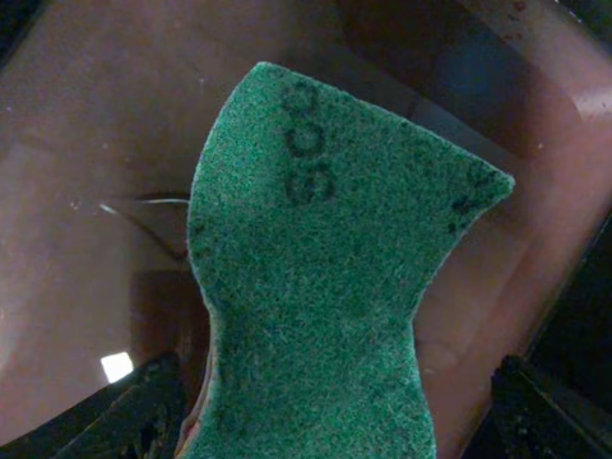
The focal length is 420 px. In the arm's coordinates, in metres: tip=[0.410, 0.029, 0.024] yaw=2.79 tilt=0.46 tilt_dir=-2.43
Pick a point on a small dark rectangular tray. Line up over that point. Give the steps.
Small dark rectangular tray: pixel (43, 230)
Spot straight below the gripper: (312, 335)
Offset right in the picture ≈ -0.071 m
Offset up in the picture ≈ 0.033 m
Picture right, in the arm's axes = (cos(yaw), sin(yaw)) = (cos(2.79), sin(2.79)) = (-0.939, 0.344)
Picture up, in the arm's axes = (-sin(yaw), cos(yaw)) = (-0.344, -0.939)
Move = offset right × picture right + offset up × picture up = -0.071 × (-0.939, 0.344) + 0.033 × (-0.344, -0.939) = (0.055, -0.055) m
Goal = tip + move = (0.410, 0.029) + (0.055, -0.055) = (0.465, -0.026) m
Distance to move = √(0.055² + (-0.055)²) = 0.078 m
Lined up before the move (within 0.02 m)? 0.078 ≥ 0.02, so no
